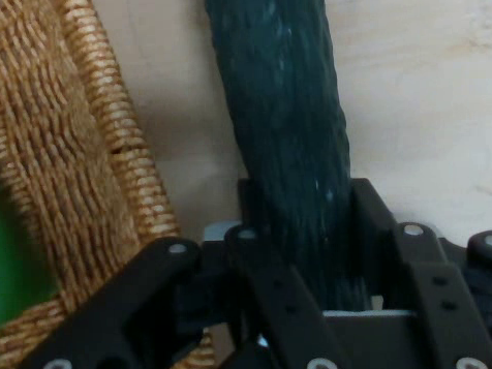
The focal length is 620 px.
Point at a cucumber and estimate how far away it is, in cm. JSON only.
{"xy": [277, 83], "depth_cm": 17.3}
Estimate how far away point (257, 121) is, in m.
0.176
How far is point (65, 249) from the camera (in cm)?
22.1
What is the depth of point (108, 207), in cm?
21.6
